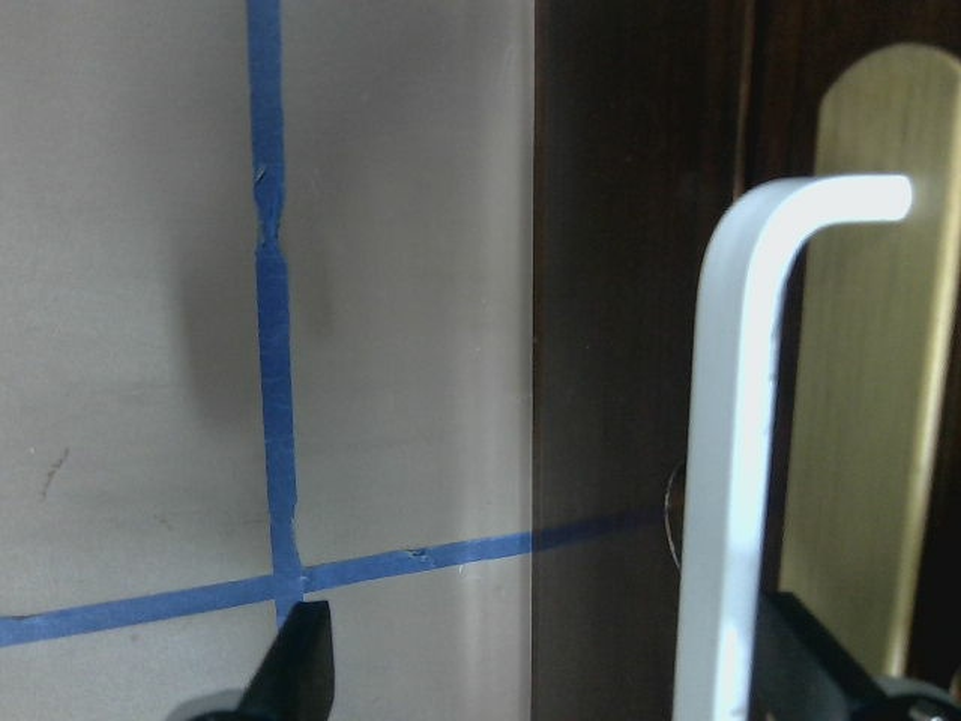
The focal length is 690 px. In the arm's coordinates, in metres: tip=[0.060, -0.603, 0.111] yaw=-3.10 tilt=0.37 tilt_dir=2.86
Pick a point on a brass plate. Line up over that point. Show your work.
Brass plate: pixel (871, 377)
Where the gripper would land: (412, 452)
Gap right in the picture ≈ 0.045 m
Gap up in the picture ≈ 0.061 m
Picture right, in the arm's axes = (cos(yaw), sin(yaw)) = (cos(-3.10), sin(-3.10)) = (-0.999, -0.042)
Picture up, in the arm's axes = (-sin(yaw), cos(yaw)) = (0.042, -0.999)
Move = gap right · picture right + gap up · picture up = 0.045 · (-0.999, -0.042) + 0.061 · (0.042, -0.999) = (-0.042, -0.063) m
New position = tip + move = (0.060, -0.603) + (-0.042, -0.063) = (0.018, -0.666) m
Length of the move = √((-0.042)² + (-0.063)²) = 0.076 m
Lined up before moving (within 0.02 m)? 0.076 ≥ 0.02, so no
